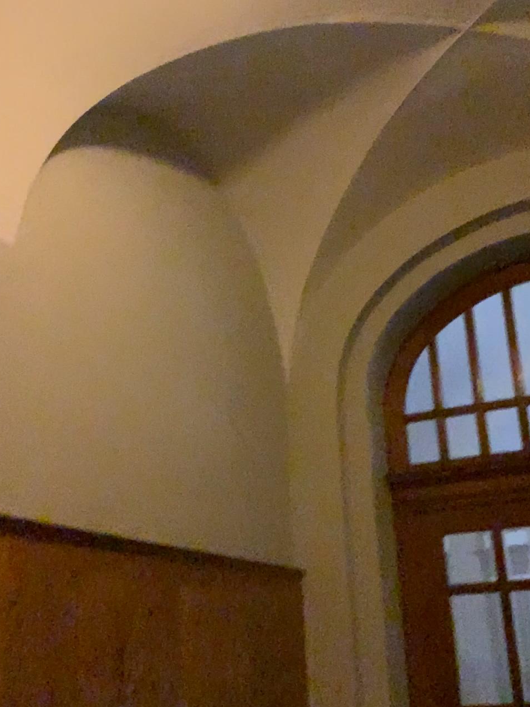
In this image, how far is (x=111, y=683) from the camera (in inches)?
140

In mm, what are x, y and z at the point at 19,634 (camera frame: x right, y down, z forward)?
(-856, 980, 3149)

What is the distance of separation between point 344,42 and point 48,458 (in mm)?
2586

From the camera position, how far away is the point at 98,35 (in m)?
3.71

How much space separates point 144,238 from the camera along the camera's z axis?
451 cm

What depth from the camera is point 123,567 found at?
12.4 ft

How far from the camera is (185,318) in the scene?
15.6ft

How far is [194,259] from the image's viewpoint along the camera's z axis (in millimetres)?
4984

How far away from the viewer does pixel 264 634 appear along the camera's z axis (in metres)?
4.87

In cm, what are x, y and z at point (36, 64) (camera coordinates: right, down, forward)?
(-90, -114, 355)

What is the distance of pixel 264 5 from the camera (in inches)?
161

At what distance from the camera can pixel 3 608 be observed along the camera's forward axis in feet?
10.2

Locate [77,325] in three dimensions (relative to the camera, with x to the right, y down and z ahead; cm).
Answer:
(-80, -12, 387)

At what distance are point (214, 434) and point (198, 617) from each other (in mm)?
996

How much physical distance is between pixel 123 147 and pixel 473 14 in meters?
1.87
